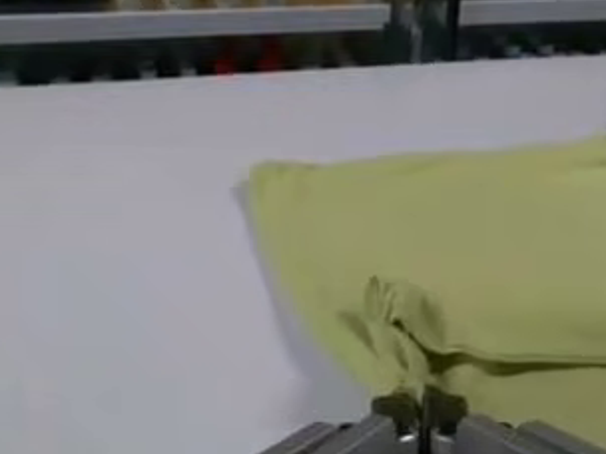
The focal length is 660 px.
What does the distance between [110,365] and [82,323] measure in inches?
1.30

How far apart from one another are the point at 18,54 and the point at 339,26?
562 millimetres

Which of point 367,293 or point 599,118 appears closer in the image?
point 367,293

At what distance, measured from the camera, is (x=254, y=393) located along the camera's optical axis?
0.881 feet

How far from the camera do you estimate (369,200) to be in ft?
1.28

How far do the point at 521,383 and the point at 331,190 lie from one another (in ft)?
0.58

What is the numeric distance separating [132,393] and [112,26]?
2.802 ft

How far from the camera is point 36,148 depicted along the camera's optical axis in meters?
0.46

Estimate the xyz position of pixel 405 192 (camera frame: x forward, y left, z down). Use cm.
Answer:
(39.8, -6.3, -2.1)

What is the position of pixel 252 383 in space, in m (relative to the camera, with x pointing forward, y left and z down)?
(0.273, 0.020, 0.065)

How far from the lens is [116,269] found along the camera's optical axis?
0.34m

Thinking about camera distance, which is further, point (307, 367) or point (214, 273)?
point (214, 273)

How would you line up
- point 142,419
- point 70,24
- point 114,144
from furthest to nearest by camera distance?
point 70,24, point 114,144, point 142,419

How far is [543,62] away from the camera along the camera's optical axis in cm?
60.0

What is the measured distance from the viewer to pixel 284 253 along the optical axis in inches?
13.67

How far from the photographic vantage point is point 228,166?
436mm

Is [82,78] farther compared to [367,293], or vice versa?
[82,78]

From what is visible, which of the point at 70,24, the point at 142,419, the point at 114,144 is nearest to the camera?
the point at 142,419

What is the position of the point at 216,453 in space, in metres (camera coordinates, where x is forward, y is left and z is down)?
(0.244, 0.031, 0.083)

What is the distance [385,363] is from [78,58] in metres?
1.09

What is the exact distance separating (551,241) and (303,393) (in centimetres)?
16.0

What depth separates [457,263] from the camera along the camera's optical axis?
321mm

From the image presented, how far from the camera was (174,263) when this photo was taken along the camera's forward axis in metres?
0.35
